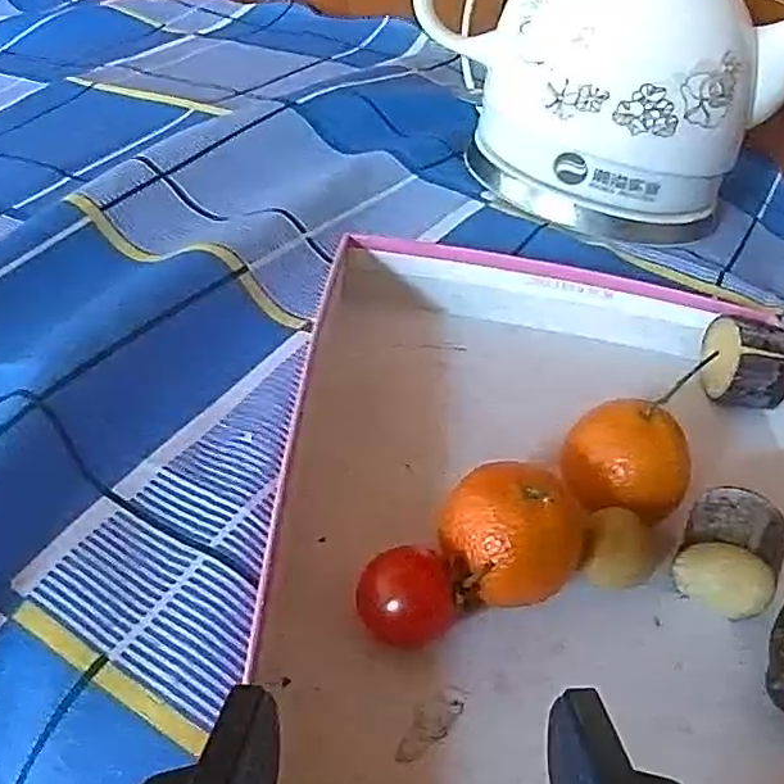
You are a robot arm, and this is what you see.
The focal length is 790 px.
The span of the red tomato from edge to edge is 0.024 metres.
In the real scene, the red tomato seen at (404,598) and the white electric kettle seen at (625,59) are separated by 0.291 metres, point to point.
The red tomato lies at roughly 0.191 metres from the camera.
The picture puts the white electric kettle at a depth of 0.327 metres.
